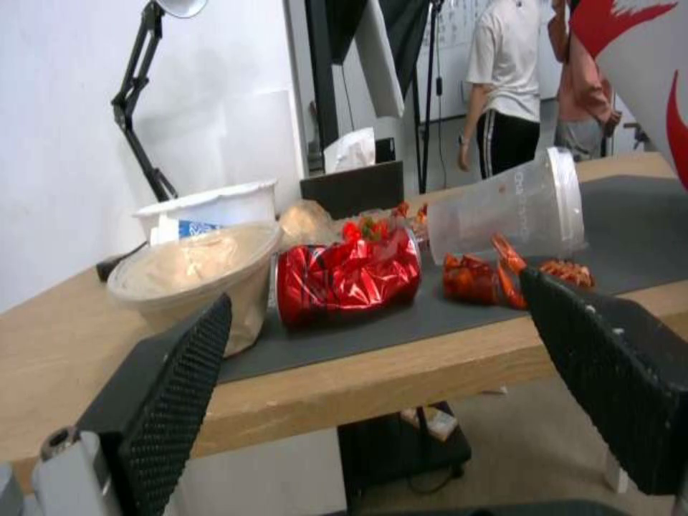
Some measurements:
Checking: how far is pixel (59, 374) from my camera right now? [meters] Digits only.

0.323

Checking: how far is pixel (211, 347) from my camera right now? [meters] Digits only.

0.107

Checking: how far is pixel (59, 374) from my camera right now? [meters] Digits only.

0.323

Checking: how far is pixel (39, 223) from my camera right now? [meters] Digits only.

0.795

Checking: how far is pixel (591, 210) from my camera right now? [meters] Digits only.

0.494

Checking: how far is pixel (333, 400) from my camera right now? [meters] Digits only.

0.235

